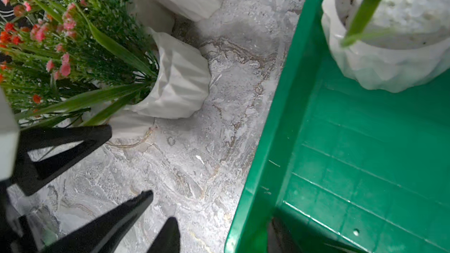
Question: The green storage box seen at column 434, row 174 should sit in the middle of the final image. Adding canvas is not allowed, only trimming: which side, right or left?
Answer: left

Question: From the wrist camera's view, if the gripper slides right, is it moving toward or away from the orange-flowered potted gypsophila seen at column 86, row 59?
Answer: away from

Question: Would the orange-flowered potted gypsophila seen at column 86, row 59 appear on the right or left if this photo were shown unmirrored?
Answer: left

